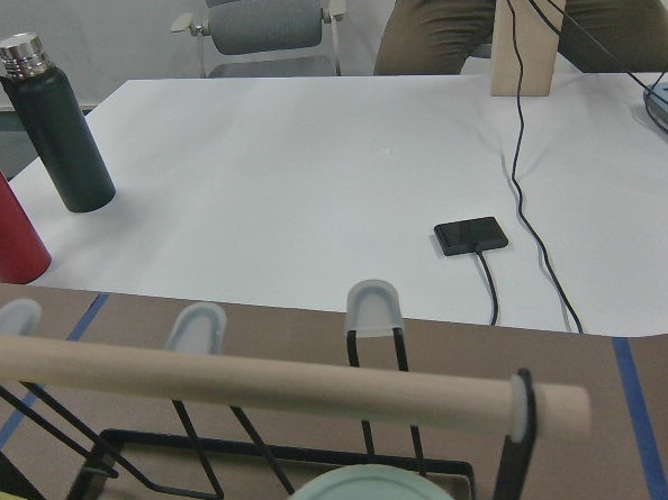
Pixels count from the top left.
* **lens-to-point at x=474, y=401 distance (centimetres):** 13.5
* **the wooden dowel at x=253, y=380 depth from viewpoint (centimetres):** 14.8
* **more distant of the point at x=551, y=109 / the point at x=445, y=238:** point at x=551, y=109
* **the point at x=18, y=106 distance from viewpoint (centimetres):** 61.8
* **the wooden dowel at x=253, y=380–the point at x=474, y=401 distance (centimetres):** 6.1
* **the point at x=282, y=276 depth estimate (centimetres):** 58.9
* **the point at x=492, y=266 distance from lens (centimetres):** 57.2
